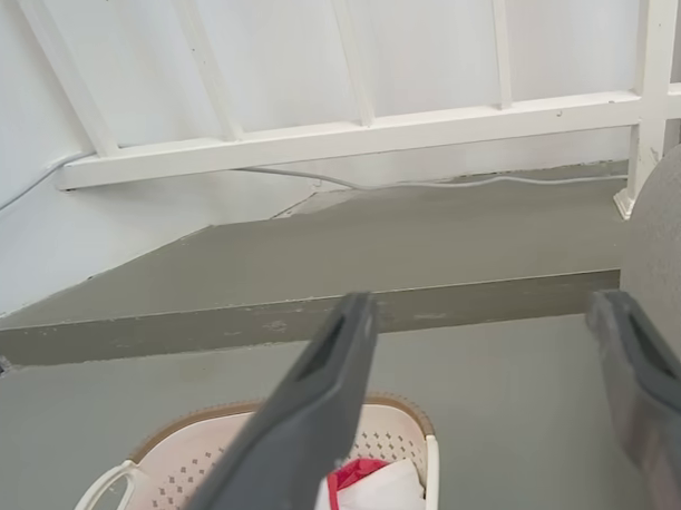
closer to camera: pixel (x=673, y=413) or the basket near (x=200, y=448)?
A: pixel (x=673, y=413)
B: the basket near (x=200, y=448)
A: pixel (x=673, y=413)
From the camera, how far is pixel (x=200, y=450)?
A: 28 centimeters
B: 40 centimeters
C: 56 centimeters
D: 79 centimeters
C: 56 centimeters
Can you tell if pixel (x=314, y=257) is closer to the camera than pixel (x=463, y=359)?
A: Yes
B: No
B: No
